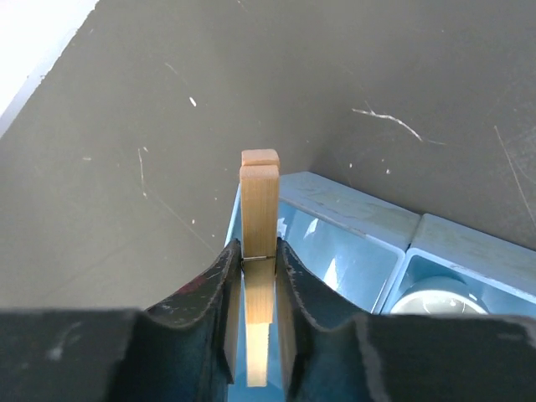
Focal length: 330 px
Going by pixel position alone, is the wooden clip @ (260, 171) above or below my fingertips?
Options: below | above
above
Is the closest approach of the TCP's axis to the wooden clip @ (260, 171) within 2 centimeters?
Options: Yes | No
No
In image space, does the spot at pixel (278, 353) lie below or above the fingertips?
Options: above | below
below
